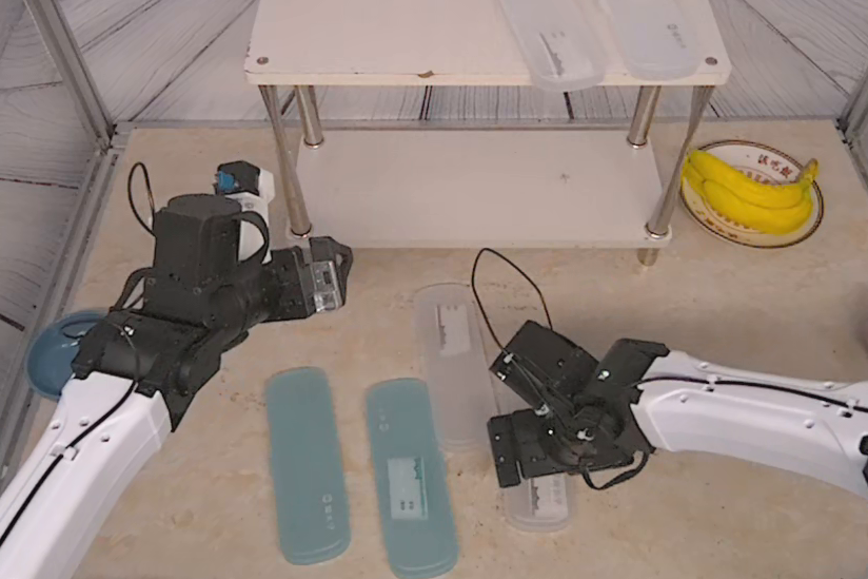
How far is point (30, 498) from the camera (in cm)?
46.0
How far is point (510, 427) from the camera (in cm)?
80.4
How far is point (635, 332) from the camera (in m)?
1.003
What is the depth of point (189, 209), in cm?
60.3
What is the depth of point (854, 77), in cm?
121.4
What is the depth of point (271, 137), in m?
0.892
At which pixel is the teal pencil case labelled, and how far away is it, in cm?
(410, 465), 87.6 cm
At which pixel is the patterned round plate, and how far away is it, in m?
(761, 162), 1.176 m
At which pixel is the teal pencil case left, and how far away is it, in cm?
(314, 512), 84.6 cm
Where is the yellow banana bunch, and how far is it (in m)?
(751, 203), 1.062 m
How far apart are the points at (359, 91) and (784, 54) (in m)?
0.638
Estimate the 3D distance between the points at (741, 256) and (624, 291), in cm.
17.2
